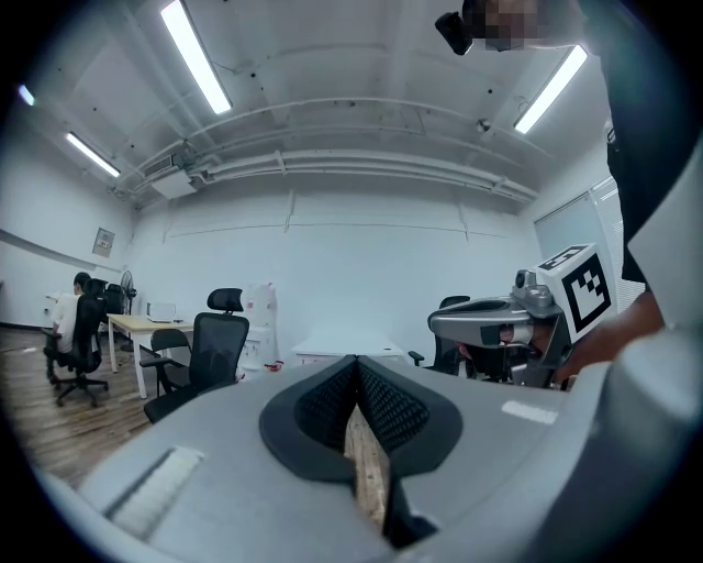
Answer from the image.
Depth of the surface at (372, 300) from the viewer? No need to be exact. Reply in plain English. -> 6 ft, roughly.
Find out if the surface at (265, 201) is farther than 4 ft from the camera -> Yes.
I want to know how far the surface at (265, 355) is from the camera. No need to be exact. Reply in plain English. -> Estimated at 5 ft.
